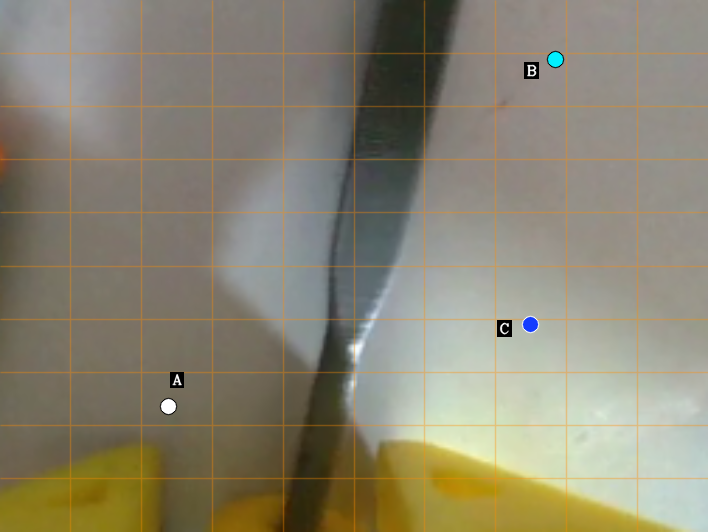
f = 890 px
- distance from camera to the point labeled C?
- approx. 9.2 cm
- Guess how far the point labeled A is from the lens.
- approx. 9.1 cm
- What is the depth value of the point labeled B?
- approx. 8.4 cm
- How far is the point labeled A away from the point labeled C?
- approx. 3.7 cm
